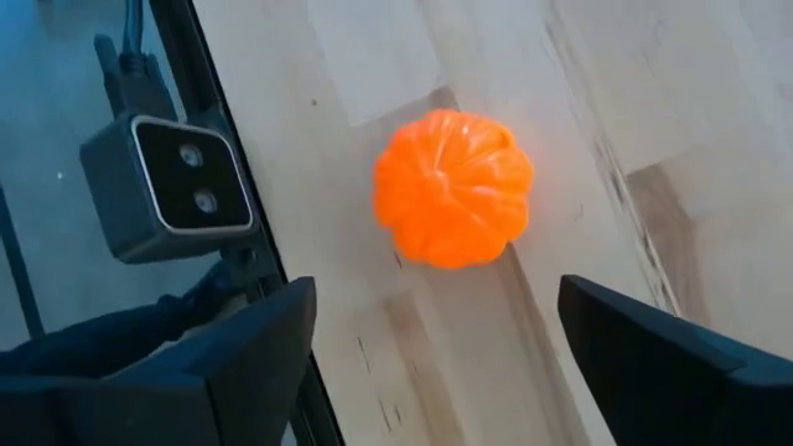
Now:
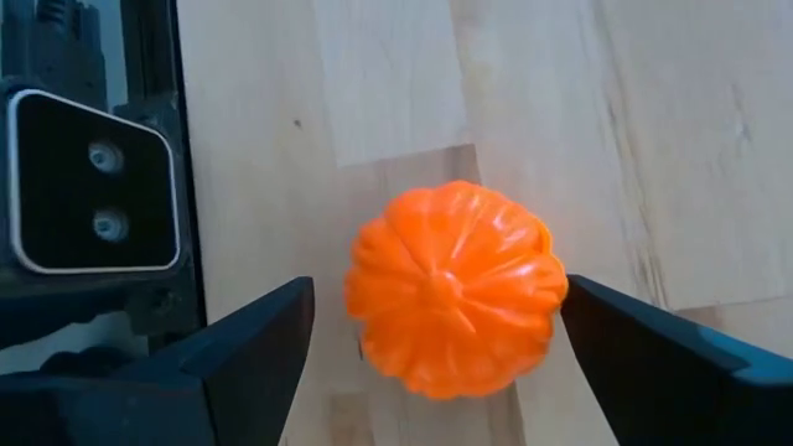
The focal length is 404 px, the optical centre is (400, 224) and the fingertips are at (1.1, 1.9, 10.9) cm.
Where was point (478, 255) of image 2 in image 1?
[456, 155]
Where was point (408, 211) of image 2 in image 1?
[403, 138]
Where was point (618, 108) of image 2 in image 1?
[554, 24]
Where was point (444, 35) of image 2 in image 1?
[410, 8]
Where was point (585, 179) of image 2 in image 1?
[540, 90]
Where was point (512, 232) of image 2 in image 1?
[477, 135]
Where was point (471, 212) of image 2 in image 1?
[445, 128]
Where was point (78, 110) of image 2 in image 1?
[168, 126]
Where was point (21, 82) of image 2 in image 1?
[132, 113]
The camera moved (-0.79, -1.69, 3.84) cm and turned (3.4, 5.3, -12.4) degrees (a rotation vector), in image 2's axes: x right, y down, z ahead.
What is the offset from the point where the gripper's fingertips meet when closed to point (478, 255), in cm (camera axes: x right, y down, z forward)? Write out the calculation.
In image 1: (456, 155)
Lens distortion: small
Without the rotation = (456, 155) rotated by (-3.4, -5.3, 12.4) degrees = (429, 189)
Disparity in y = 189 − 255 = -66 px
Pixels from centre = 189 − 224 = -35 px
Depth = (focal length × move down − pixels from centre × move ahead) ÷ disparity = (404 × (-1.69) − (-35) × 3.84) ÷ (-66) = (-682.76 − (-134.4)) ÷ (-66) = -548.36 ÷ (-66) = 8.3 cm
Right of the camera = (x − centre x) × depth ÷ focal length = (478 − 400) × 8.3 ÷ 404 = 1.6 cm
Down from the camera = (y − centre y) × depth ÷ focal length = (255 − 224) × 8.3 ÷ 404 = 0.6 cm
Offset = (right, down, depth) − fingertips = (1.6, 0.6, 8.3) − (1.1, 1.9, 10.9) = (0.5, -1.3, -2.6) cm
Between the fingers? no
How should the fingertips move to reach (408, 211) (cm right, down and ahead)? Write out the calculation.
In image 1: (403, 138)
Lens distortion: small
Without the rotation = (403, 138) rotated by (-3.4, -5.3, 12.4) degrees = (382, 161)
Disparity in y = 161 − 211 = -50 px
Pixels from centre = 161 − 224 = -63 px
Depth = (focal length × move down − pixels from centre × move ahead) ÷ disparity = (404 × (-1.69) − (-63) × 3.84) ÷ (-50) = (-682.76 − (-241.92)) ÷ (-50) = -440.84 ÷ (-50) = 8.8 cm
Right of the camera = (x − centre x) × depth ÷ focal length = (408 − 400) × 8.8 ÷ 404 = 0.2 cm
Down from the camera = (y − centre y) × depth ÷ focal length = (211 − 224) × 8.8 ÷ 404 = -0.3 cm
Offset = (right, down, depth) − fingertips = (0.2, -0.3, 8.8) − (1.1, 1.9, 10.9) = (-0.9, -2.2, -2.1) cm
Between the fingers? no
